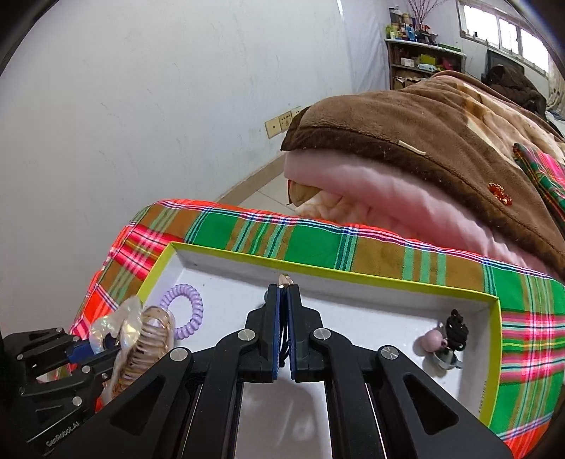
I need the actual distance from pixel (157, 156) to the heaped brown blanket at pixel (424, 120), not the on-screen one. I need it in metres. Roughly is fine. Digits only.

0.83

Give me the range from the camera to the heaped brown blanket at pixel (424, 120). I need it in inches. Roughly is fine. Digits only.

10

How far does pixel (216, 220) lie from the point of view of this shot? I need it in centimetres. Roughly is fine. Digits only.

24

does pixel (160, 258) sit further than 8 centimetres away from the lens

Yes.

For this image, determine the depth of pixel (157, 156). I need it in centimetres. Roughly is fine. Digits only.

69

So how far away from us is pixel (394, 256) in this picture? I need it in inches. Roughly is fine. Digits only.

6

